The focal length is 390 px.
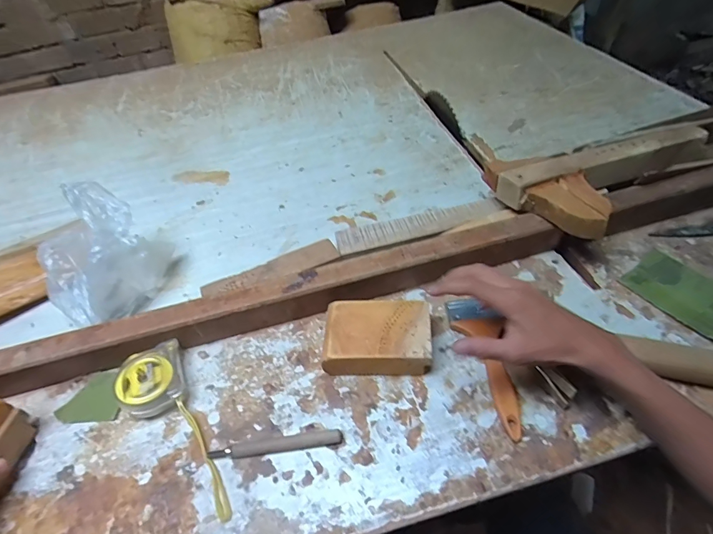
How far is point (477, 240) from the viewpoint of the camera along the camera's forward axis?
0.47m

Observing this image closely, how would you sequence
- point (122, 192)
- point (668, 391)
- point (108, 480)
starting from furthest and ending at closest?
point (122, 192) → point (108, 480) → point (668, 391)

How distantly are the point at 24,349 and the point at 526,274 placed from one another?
0.58 m

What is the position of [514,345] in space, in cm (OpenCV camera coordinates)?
(13.3, 6.7, 32.7)

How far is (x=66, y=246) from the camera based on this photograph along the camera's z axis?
0.49 metres

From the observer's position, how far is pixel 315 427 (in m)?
0.38

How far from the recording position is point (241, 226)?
1.990 feet

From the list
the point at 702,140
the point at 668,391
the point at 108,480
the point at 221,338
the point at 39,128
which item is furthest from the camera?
the point at 39,128

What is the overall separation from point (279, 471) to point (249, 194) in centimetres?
44.9

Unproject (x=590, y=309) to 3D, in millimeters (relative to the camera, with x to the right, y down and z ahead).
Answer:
(269, 49, 446)

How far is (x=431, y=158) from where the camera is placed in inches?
27.26

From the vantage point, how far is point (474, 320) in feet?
1.38

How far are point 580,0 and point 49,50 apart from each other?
2.47 m

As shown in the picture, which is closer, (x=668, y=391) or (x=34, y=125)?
(x=668, y=391)

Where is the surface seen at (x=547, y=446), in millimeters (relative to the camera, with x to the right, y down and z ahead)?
(173, 163, 352)

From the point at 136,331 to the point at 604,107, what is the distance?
36.92 inches

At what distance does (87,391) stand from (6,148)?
75.4 cm

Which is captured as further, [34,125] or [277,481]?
[34,125]

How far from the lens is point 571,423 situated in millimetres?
363

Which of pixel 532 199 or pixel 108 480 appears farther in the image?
pixel 532 199

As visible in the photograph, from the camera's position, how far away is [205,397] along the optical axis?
417 mm

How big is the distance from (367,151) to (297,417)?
500 mm

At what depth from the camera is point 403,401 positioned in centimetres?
39.3
